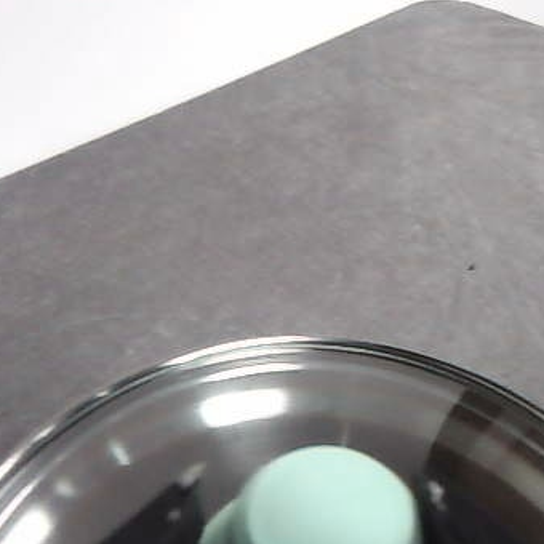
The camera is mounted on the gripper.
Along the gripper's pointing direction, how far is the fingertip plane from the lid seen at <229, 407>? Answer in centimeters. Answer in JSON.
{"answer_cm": 6.2}
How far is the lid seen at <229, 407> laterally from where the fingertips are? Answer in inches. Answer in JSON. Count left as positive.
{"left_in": 0.8}
